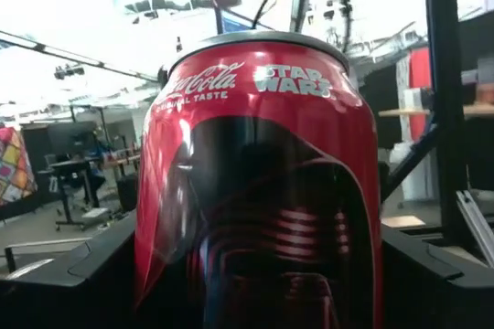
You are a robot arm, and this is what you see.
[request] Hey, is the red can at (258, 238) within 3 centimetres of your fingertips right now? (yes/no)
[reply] no
